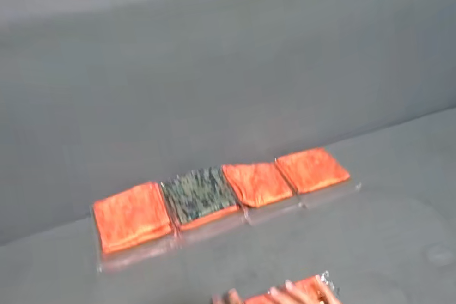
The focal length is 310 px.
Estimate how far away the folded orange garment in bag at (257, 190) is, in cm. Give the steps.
Opposite edges: (235, 164), (263, 221)
Actual size ≈ 13.3 cm
Size in the image = sqrt((263 - 235)^2 + (221 - 164)^2) = 64 px
Distance = focal length * actual size / size in the image = 310 * 13.3 / 64 = 64.4 cm
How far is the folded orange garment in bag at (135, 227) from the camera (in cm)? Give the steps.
Opposite edges: (98, 266), (178, 239)
Actual size ≈ 16.0 cm
Size in the image = sqrt((178 - 98)^2 + (266 - 239)^2) = 84 px
Distance = focal length * actual size / size in the image = 310 * 16.0 / 84 = 59.0 cm
